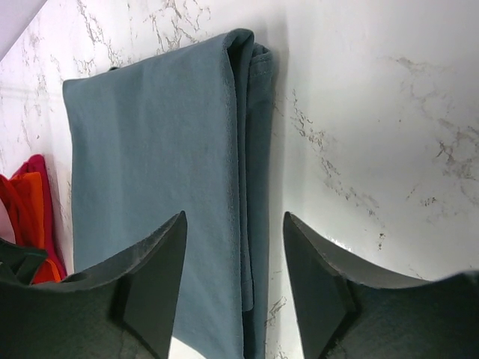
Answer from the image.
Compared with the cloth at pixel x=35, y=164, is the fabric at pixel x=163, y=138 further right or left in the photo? right
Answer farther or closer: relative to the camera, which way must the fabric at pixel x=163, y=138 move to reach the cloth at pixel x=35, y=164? farther
